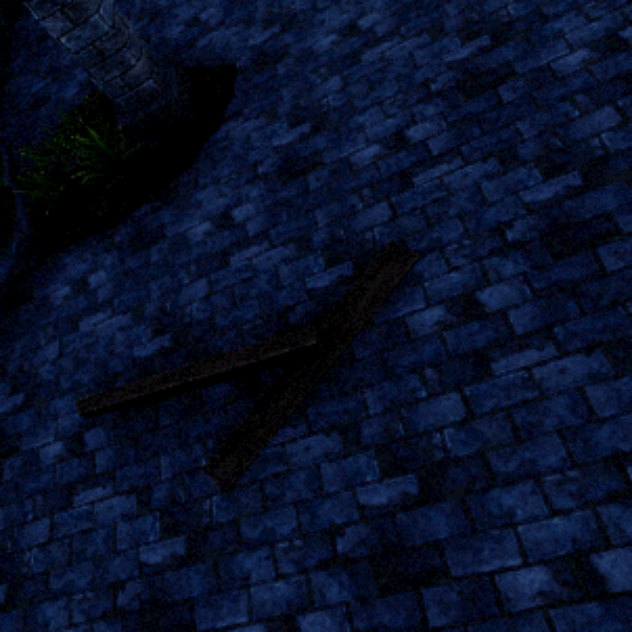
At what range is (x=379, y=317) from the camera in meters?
4.54

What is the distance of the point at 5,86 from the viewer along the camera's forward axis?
8.27m

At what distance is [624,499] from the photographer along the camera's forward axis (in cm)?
364

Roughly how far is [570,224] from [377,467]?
184 cm

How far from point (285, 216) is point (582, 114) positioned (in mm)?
2109

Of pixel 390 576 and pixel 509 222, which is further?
pixel 509 222

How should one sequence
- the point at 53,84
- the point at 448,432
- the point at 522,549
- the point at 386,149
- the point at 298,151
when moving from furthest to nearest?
the point at 53,84, the point at 298,151, the point at 386,149, the point at 448,432, the point at 522,549

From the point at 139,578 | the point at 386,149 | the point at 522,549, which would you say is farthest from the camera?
the point at 386,149

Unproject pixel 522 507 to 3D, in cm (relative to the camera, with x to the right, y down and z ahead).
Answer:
(98, 92, 378)

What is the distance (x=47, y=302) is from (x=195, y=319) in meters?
1.74

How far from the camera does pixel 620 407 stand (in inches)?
150

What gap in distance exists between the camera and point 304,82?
19.2 ft

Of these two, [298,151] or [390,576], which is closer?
[390,576]

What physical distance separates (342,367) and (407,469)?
75 centimetres

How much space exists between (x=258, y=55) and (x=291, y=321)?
3.00m

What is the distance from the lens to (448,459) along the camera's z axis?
4006 millimetres

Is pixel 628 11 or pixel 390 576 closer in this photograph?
pixel 390 576

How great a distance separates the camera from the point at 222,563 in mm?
4211

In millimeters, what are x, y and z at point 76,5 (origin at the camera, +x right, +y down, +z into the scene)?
(-1912, -2506, 4870)

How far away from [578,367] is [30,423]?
157 inches

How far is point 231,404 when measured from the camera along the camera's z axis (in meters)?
4.67

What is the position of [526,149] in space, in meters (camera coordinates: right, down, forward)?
(1.35, -1.14, 4.68)

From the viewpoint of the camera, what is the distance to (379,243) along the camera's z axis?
4789 millimetres
